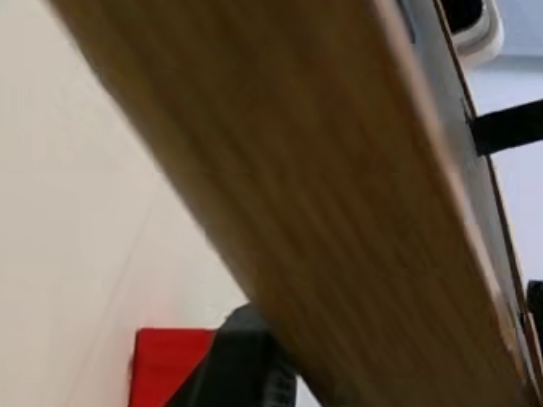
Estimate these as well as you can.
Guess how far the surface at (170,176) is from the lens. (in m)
approx. 0.066 meters
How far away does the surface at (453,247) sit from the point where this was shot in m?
approx. 0.064 meters
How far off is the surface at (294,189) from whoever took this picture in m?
approx. 0.063 meters
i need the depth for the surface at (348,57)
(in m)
approx. 0.058 meters
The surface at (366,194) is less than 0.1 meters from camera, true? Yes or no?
yes
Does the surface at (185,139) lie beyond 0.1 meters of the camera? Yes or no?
no
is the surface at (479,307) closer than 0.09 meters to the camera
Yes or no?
yes
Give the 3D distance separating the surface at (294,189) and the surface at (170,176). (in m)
approx. 0.013 meters
